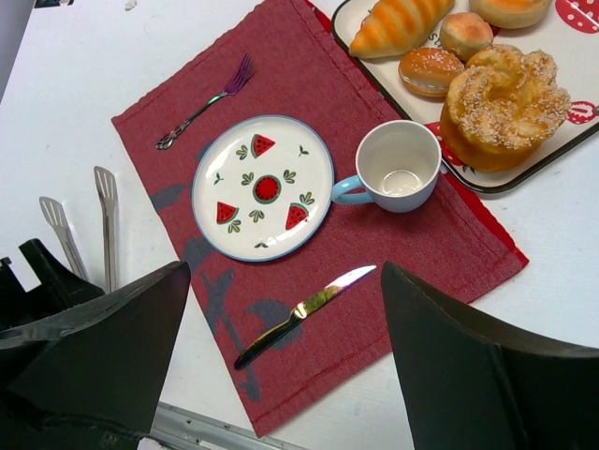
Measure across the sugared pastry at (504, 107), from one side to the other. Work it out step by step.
Real span ≈ 11.4 cm
Edges: (466, 65), (539, 145)
Apparent span = √((539 − 466)² + (145 − 65)²) = 108 px
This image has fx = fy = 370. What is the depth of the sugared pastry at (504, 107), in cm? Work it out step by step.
Depth = focal length × real span / apparent span = 370 × 11.4 / 108 = 39.1 cm
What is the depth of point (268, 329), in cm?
46.6
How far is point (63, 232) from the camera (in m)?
0.601
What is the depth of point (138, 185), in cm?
58.2
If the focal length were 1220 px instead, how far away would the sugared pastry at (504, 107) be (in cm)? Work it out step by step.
Depth = focal length × real span / apparent span = 1220 × 11.4 / 108 = 128.8 cm
